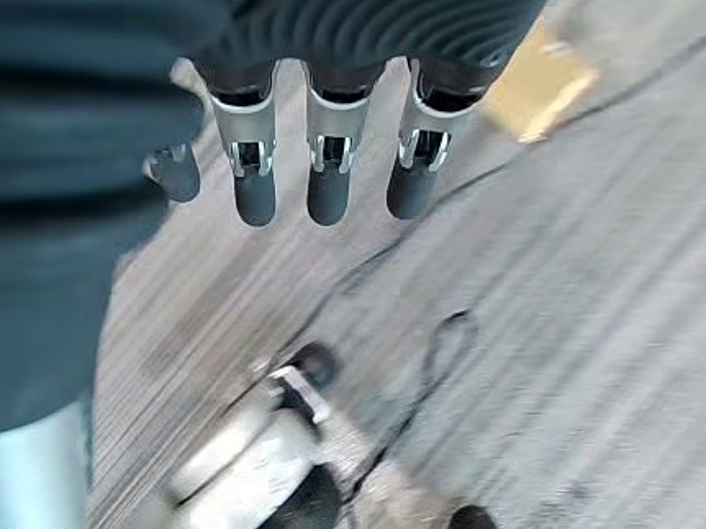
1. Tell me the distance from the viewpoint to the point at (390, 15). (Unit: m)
0.084 m.
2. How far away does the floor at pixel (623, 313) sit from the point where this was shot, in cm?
65.7 cm.
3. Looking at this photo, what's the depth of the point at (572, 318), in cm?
65.5 cm.
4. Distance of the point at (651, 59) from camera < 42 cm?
No.
